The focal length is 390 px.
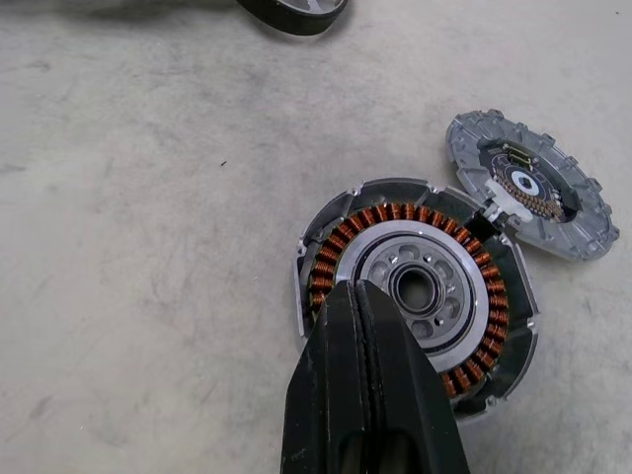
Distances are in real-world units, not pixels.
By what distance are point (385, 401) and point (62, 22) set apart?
21.1 centimetres

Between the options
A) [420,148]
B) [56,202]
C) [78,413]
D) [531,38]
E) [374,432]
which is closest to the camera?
[374,432]

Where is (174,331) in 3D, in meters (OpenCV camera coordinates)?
(-0.045, 0.031, 0.127)

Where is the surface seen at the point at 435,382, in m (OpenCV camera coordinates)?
(0.022, 0.026, 0.068)

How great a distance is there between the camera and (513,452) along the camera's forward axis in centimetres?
12.9

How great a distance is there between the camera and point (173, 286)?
13.3cm

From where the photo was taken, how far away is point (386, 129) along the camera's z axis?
18.2 centimetres

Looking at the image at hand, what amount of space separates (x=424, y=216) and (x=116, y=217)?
0.112 meters

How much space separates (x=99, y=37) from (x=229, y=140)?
82mm

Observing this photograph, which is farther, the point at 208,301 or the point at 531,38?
the point at 531,38

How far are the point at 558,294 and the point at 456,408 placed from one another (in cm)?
7.5

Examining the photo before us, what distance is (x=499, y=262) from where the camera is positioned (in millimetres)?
140

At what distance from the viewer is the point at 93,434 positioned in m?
0.110

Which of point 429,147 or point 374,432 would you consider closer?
point 374,432

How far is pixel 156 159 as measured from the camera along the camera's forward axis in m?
0.153

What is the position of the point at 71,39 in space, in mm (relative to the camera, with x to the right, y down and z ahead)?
(-108, -89, 172)

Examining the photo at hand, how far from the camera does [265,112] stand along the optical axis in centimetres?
17.4

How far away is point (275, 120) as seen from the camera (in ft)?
0.565

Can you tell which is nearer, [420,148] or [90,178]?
[90,178]

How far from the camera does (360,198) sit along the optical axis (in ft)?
0.463

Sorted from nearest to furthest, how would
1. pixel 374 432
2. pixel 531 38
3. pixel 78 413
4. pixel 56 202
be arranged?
1. pixel 374 432
2. pixel 78 413
3. pixel 56 202
4. pixel 531 38

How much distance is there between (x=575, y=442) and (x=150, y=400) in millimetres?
144

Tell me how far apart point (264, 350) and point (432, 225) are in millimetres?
74
